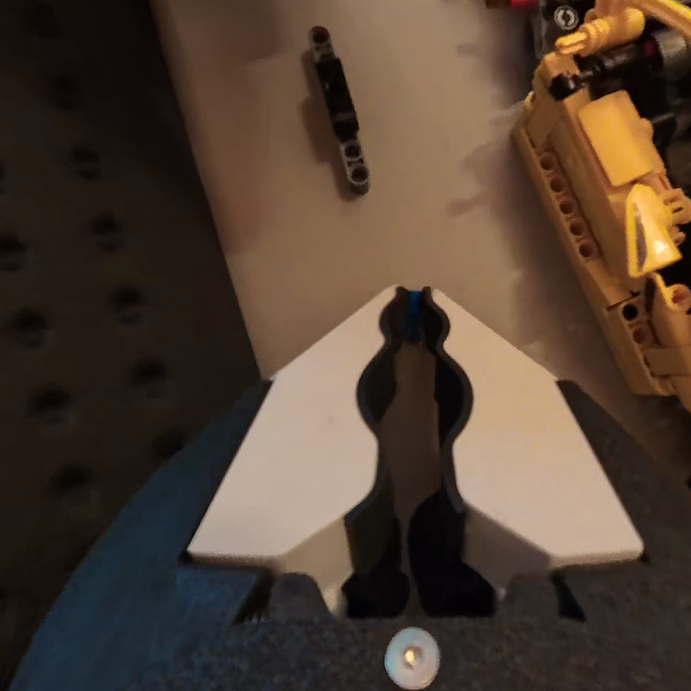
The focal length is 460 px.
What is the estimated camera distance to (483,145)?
0.153 m

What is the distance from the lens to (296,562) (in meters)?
0.066

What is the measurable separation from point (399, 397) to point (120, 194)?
100mm

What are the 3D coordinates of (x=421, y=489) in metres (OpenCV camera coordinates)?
(0.027, 0.047, 0.148)

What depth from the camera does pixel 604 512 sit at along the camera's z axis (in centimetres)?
6.4

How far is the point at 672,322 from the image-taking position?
0.107 m

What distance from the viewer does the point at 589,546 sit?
60 mm

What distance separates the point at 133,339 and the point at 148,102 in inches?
2.83

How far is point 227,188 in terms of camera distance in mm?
160

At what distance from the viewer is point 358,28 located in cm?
16.0

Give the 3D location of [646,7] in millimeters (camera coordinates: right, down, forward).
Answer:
(74, -83, 100)

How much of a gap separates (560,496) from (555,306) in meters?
0.097

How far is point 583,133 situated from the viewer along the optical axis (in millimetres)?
116

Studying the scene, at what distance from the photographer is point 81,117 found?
144 millimetres

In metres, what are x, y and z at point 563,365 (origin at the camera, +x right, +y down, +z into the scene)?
(0.076, 0.007, 0.146)

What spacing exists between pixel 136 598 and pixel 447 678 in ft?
0.133
